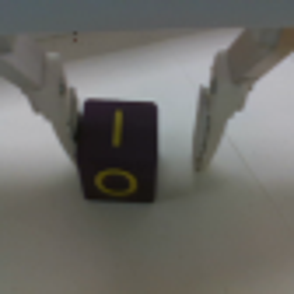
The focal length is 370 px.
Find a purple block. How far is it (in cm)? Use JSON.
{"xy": [120, 152], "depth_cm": 14.1}
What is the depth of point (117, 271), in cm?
15.4
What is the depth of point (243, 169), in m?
0.19
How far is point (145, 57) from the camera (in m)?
0.23
